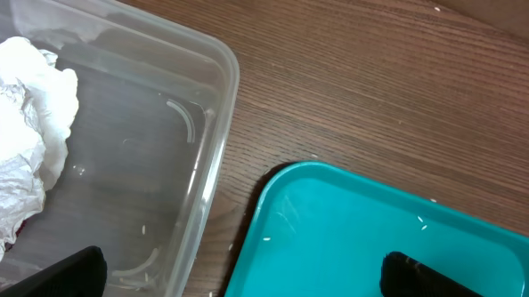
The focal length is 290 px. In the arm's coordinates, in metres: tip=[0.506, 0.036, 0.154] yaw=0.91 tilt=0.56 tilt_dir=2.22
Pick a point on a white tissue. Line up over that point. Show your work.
White tissue: pixel (17, 93)
Spot straight below the gripper: (214, 215)
Offset right in the picture ≈ -0.131 m
Offset up in the picture ≈ 0.083 m
Picture right, in the arm's axes = (cos(yaw), sin(yaw)) = (cos(0.91), sin(0.91)) = (0.614, 0.790)
Picture up, in the arm's axes = (-sin(yaw), cos(yaw)) = (-0.790, 0.614)
Move = offset right × picture right + offset up × picture up = -0.131 × (0.614, 0.790) + 0.083 × (-0.790, 0.614) = (-0.146, -0.053) m
Goal = tip + move = (0.506, 0.036) + (-0.146, -0.053) = (0.360, -0.017) m
Distance to move = √((-0.146)² + (-0.053)²) = 0.155 m
Lined up to begin with (within 0.02 m)? 0.155 ≥ 0.02, so no
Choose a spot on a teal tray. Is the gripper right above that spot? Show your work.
Teal tray: pixel (334, 219)
Spot straight below the gripper: (214, 215)
Offset right in the picture ≈ 0.108 m
Offset up in the picture ≈ -0.004 m
Picture right, in the arm's axes = (cos(yaw), sin(yaw)) = (cos(0.91), sin(0.91)) = (0.614, 0.790)
Picture up, in the arm's axes = (-sin(yaw), cos(yaw)) = (-0.790, 0.614)
Move = offset right × picture right + offset up × picture up = 0.108 × (0.614, 0.790) + (-0.004) × (-0.790, 0.614) = (0.069, 0.083) m
Goal = tip + move = (0.506, 0.036) + (0.069, 0.083) = (0.575, 0.119) m
Distance to move = √(0.069² + 0.083²) = 0.108 m
Lined up (within 0.02 m)? 0.108 ≥ 0.02, so no
